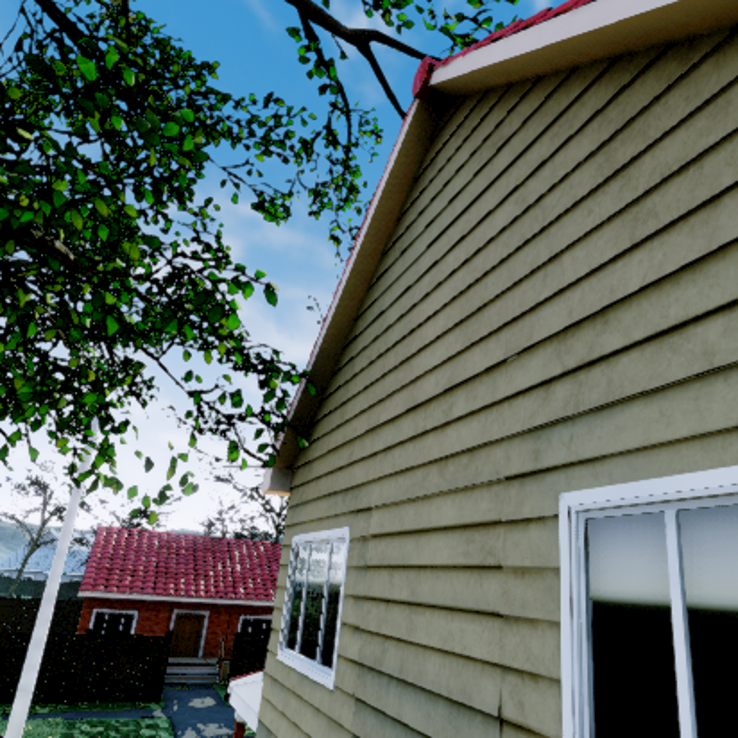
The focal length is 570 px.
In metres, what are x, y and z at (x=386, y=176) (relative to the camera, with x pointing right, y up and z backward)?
(0.20, 1.96, -5.92)

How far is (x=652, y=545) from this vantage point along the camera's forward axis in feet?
7.54

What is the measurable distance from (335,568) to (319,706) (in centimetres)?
121

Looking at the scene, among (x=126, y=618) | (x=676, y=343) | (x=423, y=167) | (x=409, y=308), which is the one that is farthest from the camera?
(x=126, y=618)

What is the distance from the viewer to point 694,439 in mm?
2175

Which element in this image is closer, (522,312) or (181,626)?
(522,312)

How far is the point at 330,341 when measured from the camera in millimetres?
6906

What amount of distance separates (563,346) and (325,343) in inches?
163

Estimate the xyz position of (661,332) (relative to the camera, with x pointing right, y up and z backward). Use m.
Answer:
(1.31, 0.16, -2.45)

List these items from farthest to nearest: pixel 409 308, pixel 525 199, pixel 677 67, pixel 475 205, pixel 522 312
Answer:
1. pixel 409 308
2. pixel 475 205
3. pixel 525 199
4. pixel 522 312
5. pixel 677 67

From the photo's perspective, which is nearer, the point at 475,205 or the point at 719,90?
the point at 719,90

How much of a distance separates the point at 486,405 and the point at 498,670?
1548 mm

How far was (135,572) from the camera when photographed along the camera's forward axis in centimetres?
3075

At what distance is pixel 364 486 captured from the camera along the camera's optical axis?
5373 mm

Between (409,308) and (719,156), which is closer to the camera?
(719,156)

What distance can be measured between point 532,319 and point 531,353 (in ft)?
0.69

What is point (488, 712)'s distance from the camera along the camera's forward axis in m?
2.96

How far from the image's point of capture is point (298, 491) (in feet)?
24.5

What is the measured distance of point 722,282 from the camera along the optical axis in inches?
86.8

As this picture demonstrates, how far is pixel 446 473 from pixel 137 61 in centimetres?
892

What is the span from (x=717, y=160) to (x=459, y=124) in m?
3.10

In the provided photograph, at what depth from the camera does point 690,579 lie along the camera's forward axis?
6.89 feet

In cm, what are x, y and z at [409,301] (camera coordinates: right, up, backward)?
(39, 62, -530)
